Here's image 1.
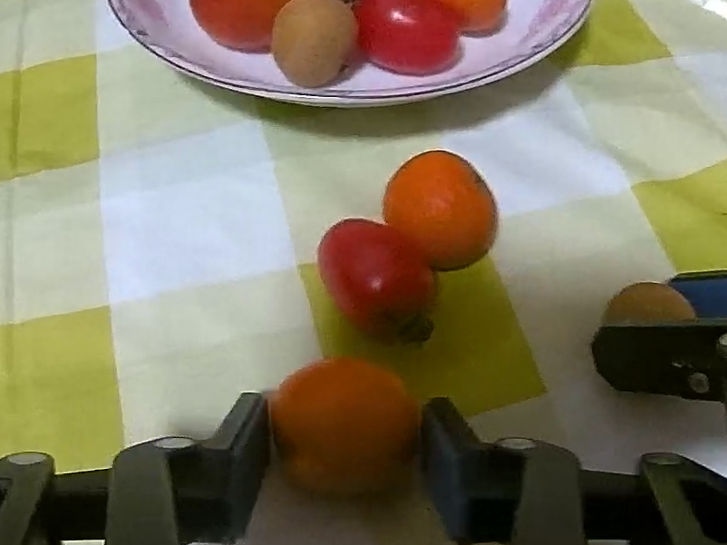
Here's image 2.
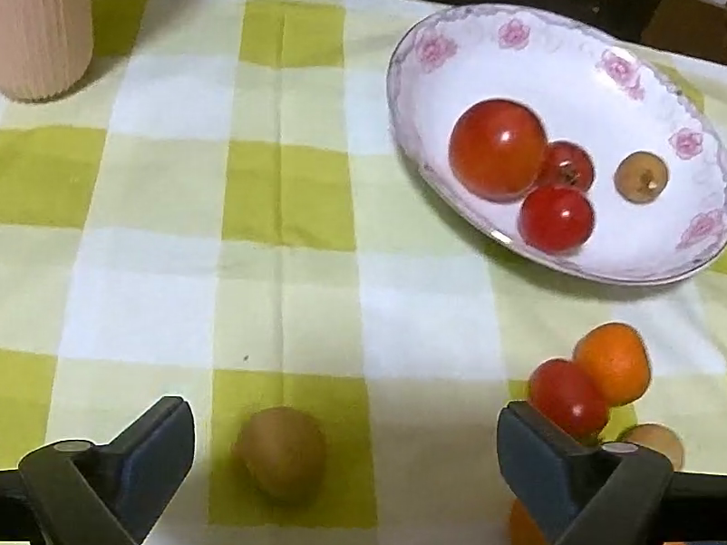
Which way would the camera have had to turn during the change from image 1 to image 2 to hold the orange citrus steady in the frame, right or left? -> right
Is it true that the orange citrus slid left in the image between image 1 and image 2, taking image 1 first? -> no
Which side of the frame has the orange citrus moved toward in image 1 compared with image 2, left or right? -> left
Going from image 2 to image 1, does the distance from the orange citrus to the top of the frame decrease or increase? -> decrease
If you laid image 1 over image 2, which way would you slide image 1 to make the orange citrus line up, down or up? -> down
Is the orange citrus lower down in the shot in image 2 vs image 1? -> yes
